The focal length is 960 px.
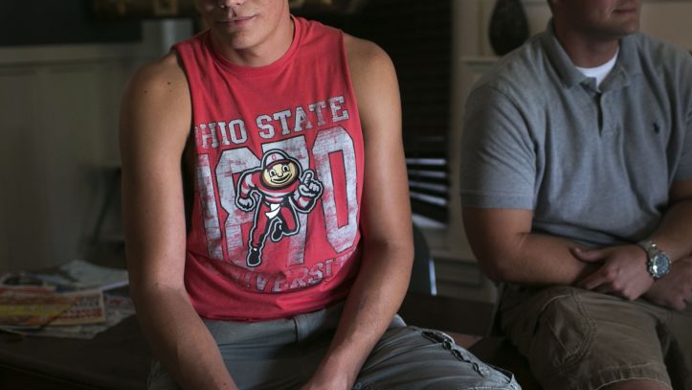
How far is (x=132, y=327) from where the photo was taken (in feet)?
7.43

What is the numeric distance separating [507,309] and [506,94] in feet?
1.50

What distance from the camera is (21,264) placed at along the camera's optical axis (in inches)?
144

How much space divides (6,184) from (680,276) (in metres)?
2.52

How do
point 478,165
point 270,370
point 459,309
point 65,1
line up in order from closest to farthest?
point 270,370
point 478,165
point 459,309
point 65,1

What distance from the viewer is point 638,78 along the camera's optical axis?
2024 millimetres

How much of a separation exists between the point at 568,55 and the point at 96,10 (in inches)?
89.2

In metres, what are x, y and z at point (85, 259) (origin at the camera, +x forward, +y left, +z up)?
(2.91, 0.78, -0.19)

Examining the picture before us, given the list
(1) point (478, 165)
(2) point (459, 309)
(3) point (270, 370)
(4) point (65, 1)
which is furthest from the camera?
(4) point (65, 1)

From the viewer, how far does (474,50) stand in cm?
328

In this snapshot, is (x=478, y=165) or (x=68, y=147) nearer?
(x=478, y=165)

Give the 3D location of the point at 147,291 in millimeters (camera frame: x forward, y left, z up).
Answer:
(1621, 332, -162)

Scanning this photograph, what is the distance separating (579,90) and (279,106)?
0.69 m

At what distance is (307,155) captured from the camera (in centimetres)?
166

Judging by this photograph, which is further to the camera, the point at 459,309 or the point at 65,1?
the point at 65,1

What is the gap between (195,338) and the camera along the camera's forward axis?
1574mm

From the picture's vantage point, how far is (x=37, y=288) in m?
2.55

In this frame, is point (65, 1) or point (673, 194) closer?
point (673, 194)

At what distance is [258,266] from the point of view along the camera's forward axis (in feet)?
5.43

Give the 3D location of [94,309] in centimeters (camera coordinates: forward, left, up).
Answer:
(238, 62, -28)

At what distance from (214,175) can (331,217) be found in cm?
21

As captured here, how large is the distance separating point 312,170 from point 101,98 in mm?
2451

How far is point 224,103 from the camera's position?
65.4 inches
